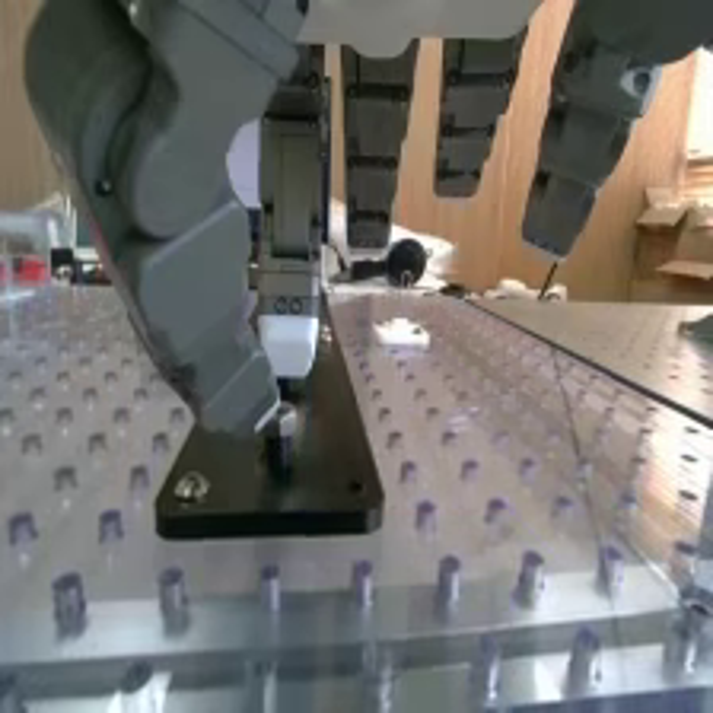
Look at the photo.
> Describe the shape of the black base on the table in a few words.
Flat rectangle with rounded corners
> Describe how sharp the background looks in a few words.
Soft and blurry
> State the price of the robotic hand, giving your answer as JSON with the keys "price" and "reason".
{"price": null, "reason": "The photo doesn't show what the robotic hand cost."}
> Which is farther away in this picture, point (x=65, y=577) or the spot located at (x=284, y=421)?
spot located at (x=284, y=421)
